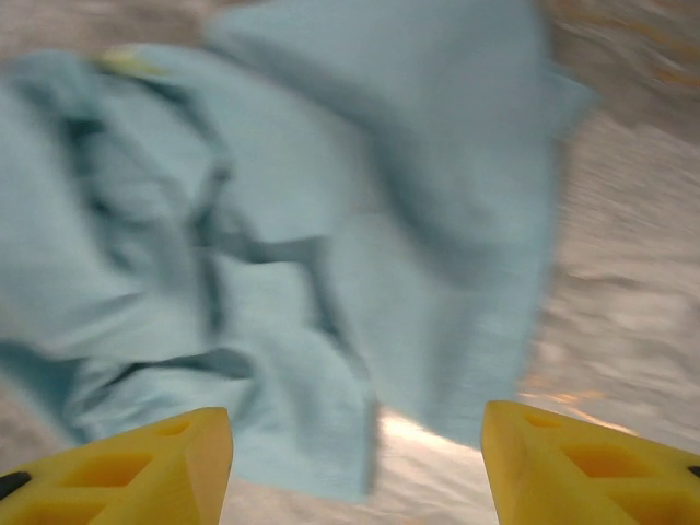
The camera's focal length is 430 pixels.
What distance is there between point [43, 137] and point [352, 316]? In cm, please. 16.8 cm
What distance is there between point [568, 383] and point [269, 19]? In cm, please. 20.6 cm
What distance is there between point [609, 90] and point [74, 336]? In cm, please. 26.6 cm
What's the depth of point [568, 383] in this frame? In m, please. Estimated at 0.171 m.
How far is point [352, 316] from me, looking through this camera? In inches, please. Roughly 7.9 in from the viewpoint.
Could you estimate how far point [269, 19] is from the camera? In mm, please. Somewhere near 197 mm.
